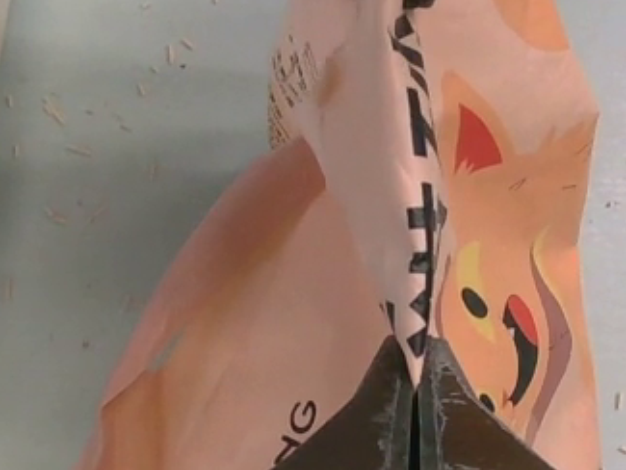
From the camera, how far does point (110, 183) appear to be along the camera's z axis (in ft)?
1.033

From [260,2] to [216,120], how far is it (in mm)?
54

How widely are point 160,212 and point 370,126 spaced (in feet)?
0.622

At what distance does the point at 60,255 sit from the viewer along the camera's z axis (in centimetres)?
31.1

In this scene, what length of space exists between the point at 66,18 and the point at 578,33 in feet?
0.704

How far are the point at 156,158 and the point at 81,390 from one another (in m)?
0.094

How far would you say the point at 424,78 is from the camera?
5.25 inches

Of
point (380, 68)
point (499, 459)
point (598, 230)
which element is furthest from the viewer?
point (598, 230)

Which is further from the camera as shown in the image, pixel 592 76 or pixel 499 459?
pixel 592 76

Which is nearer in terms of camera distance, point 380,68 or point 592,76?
point 380,68

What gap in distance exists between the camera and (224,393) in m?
0.174

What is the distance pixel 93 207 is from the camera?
1.029 ft

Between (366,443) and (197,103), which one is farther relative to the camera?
(197,103)

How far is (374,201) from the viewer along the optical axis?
13.3 centimetres

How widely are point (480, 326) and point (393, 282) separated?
0.066 m

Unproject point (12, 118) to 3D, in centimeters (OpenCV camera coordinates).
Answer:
(-11.9, -4.7, 32.2)

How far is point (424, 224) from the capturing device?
12.3 cm

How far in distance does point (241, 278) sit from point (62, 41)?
18.5 cm

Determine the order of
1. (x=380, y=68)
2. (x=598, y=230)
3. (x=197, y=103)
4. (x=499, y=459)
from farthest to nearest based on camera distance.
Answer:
(x=197, y=103) > (x=598, y=230) > (x=380, y=68) > (x=499, y=459)

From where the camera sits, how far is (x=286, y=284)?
176 mm

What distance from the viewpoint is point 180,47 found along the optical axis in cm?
32.3

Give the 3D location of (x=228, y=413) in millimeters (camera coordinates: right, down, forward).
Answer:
(-18, 40, 171)

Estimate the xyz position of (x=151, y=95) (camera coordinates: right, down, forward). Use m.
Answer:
(-0.065, -0.057, 0.320)
